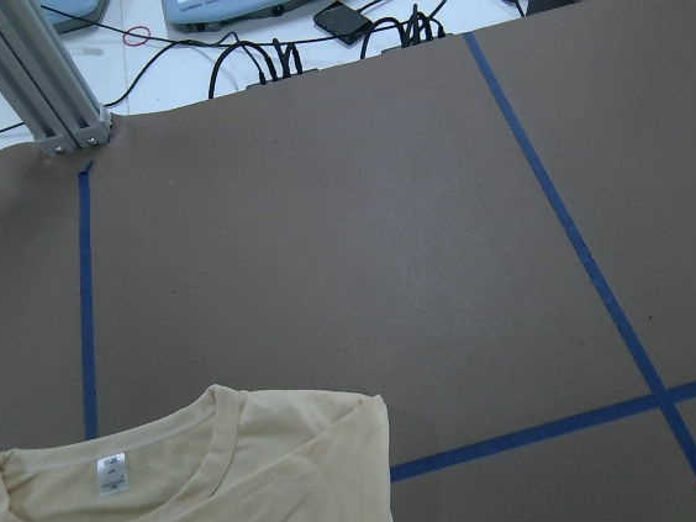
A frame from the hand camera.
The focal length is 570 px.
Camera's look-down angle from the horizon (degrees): 58
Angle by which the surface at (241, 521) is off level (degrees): 2
